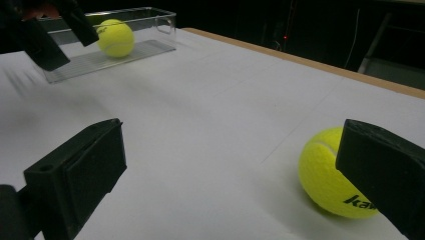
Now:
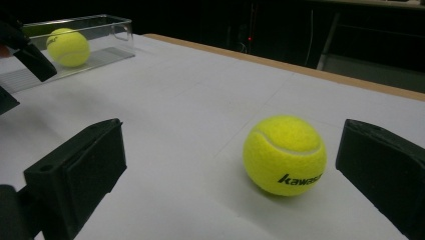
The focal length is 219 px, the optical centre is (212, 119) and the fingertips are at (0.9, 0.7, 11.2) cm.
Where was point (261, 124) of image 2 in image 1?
[323, 135]
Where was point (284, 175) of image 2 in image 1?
[352, 196]
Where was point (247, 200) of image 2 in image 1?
[298, 215]
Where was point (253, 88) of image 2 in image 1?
[299, 91]
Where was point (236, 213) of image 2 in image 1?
[287, 228]
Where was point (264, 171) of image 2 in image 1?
[327, 188]
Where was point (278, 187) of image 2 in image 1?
[341, 207]
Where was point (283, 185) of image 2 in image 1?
[349, 206]
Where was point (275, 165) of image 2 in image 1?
[342, 183]
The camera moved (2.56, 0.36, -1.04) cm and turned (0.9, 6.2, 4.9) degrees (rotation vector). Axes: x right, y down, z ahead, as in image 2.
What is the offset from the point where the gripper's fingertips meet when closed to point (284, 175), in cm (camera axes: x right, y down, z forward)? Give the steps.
Same point in image 1: (352, 196)
Lens distortion: small
With the camera's turn undone = (352, 196) rotated by (-0.9, -6.2, -4.9) degrees = (327, 184)
Shift in x = 327 - 284 = 43 px
Pixels from centre = 327 - 212 = 115 px
Depth = (focal length · move right - pixels from centre · move ahead) / shift = (219 · 2.56 - 115 · (-1.04)) / 43 = (560.64 - (-119.6)) / 43 = 680.24 / 43 = 15.8 cm
Right of the camera = (x - centre x) · depth / focal length = (284 - 212) · 15.8 / 219 = 5.2 cm
Down from the camera = (y - centre y) · depth / focal length = (175 - 119) · 15.8 / 219 = 4.0 cm
Offset = (right, down, depth) - fingertips = (5.2, 4.0, 15.8) - (0.9, 0.7, 11.2) = (4.3, 3.3, 4.6) cm
Between the fingers? no
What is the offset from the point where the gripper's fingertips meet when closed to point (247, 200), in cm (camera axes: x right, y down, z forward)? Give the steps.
Same point in image 1: (298, 215)
Lens distortion: small
With the camera's turn undone = (298, 215) rotated by (-0.9, -6.2, -4.9) degrees = (280, 209)
Shift in x = 280 - 247 = 33 px
Pixels from centre = 280 - 212 = 68 px
Depth = (focal length · move right - pixels from centre · move ahead) / shift = (219 · 2.56 - 68 · (-1.04)) / 33 = (560.64 - (-70.72)) / 33 = 631.36 / 33 = 19.1 cm
Right of the camera = (x - centre x) · depth / focal length = (247 - 212) · 19.1 / 219 = 3.1 cm
Down from the camera = (y - centre y) · depth / focal length = (200 - 119) · 19.1 / 219 = 7.1 cm
Offset = (right, down, depth) - fingertips = (3.1, 7.1, 19.1) - (0.9, 0.7, 11.2) = (2.2, 6.4, 7.9) cm
Between the fingers? no
